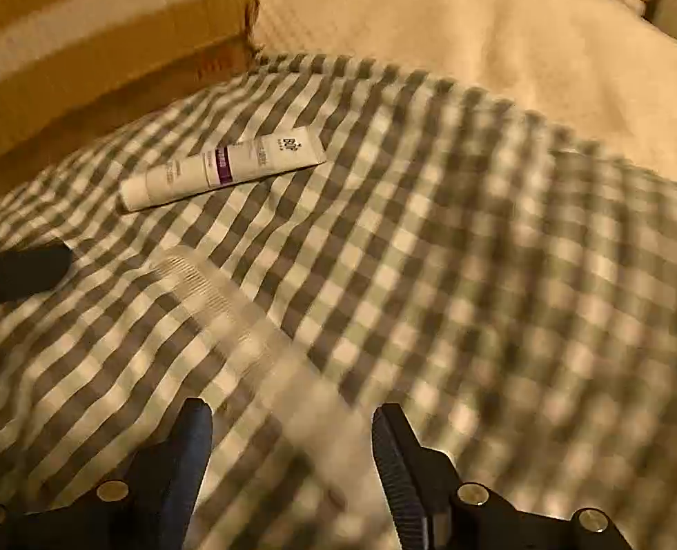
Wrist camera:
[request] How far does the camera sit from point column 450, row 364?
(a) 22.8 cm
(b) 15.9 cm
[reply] (b)
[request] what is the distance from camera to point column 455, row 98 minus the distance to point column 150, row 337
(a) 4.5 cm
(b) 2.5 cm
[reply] (a)
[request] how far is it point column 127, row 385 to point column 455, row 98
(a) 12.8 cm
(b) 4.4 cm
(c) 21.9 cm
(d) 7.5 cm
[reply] (c)
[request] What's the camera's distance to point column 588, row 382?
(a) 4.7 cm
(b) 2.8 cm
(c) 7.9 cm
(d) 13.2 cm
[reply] (d)
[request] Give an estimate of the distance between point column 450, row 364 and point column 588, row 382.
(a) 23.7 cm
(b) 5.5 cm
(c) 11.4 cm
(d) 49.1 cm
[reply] (b)
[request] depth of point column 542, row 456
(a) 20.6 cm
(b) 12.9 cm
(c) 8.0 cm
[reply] (b)
